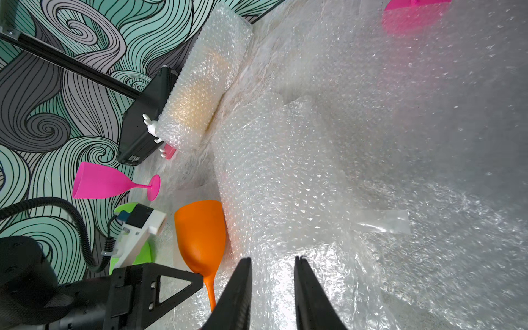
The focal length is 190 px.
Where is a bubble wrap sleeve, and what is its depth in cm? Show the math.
Pixel: (202, 85)
Edges: (172, 145), (237, 15)
Size in pixels = sqrt((237 - 172)^2 + (145 - 15)^2) = 145 px
Real size ≈ 30.3 cm
Depth = focal length * real size / size in pixels = 190 * 30.3 / 145 = 39.7 cm
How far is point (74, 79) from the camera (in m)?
0.648
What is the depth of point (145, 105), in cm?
59.0
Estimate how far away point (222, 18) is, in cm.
39.7
